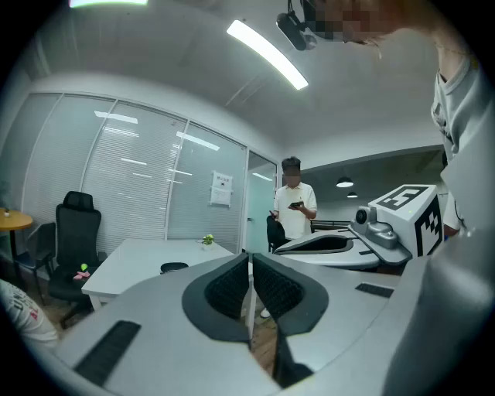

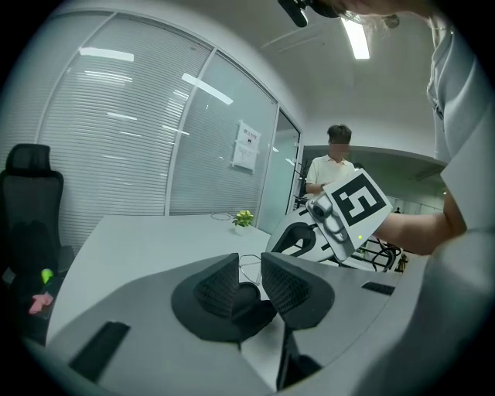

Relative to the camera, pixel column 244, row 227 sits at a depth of 0.68 m.
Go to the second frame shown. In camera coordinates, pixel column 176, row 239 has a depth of 0.49 m.
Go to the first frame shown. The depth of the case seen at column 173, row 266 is 0.57 m.
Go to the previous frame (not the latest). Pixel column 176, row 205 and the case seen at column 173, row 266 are 0.88 m apart.
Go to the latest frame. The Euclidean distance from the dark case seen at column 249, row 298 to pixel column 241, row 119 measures 1.34 m.
